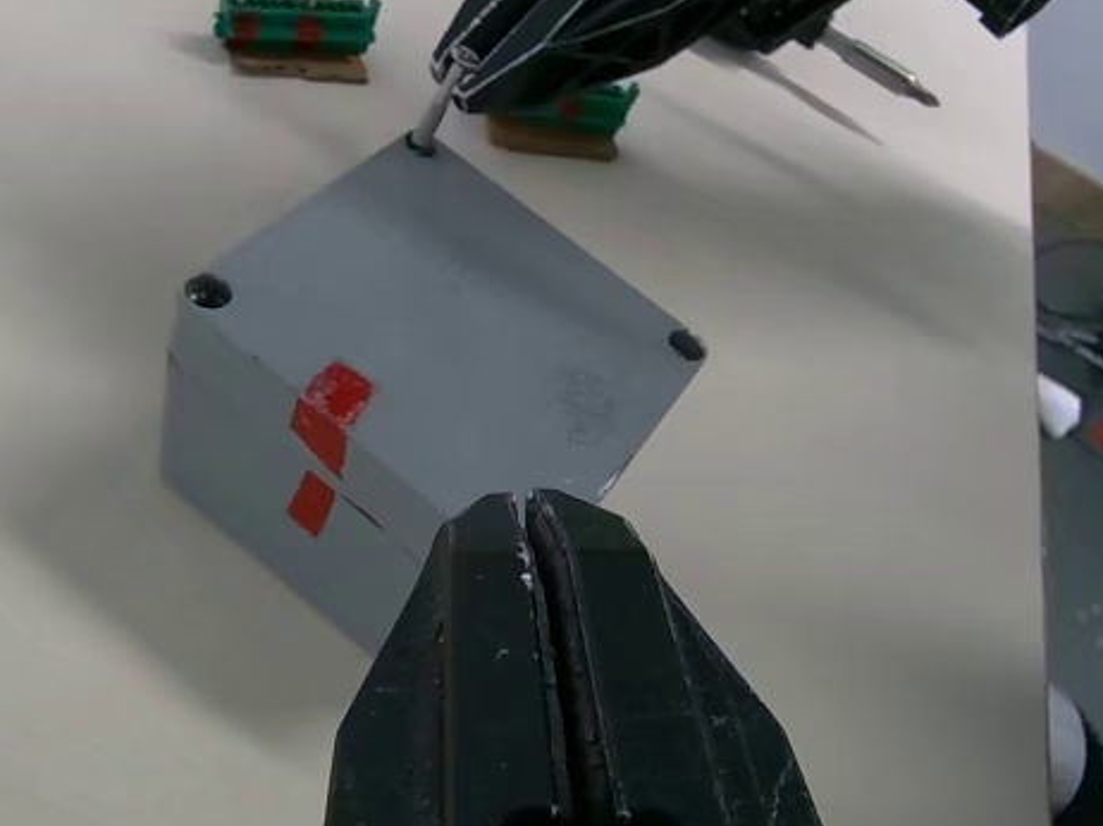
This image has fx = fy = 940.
The lid @ [459, 321] — how wide is it in reality? I need it in cm. Answer: About 7.5 centimeters.
From the camera, how far is the lid @ [459, 321]? I need it in cm. Answer: About 16.9 centimeters.
